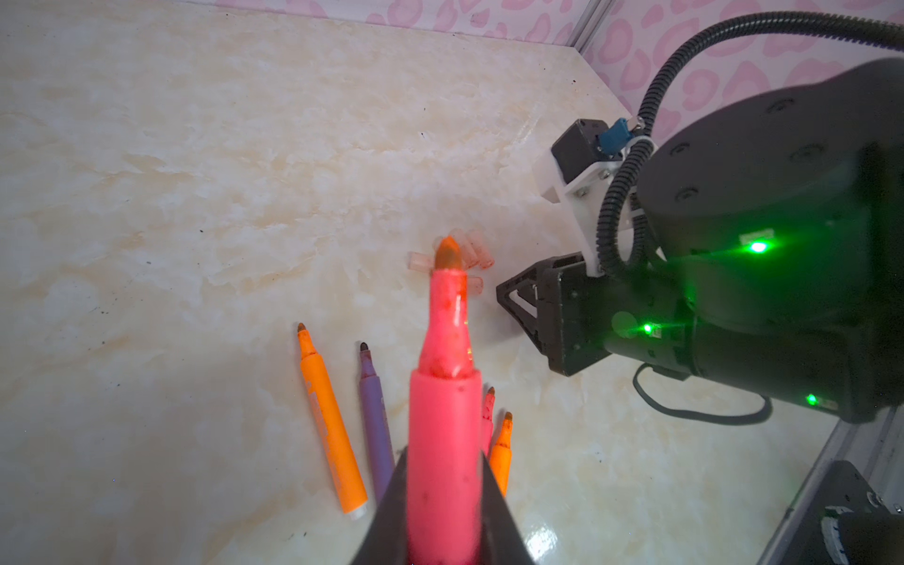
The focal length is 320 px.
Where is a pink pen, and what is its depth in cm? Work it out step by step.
Position in the image: (440, 485)
Edge pixels: (409, 400), (480, 402)
Size in pixels = sqrt((480 - 409)^2 + (402 - 400)^2) = 71 px
Physical size ≈ 1.5 cm
Distance = focal length * physical size / size in pixels = 320 * 1.5 / 71 = 6.8 cm
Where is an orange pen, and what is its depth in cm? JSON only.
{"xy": [325, 407], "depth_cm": 20.6}
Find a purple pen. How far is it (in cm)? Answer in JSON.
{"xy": [381, 457], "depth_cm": 20.4}
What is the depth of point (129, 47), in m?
0.306
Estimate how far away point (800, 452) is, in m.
0.343
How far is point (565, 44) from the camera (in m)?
0.687
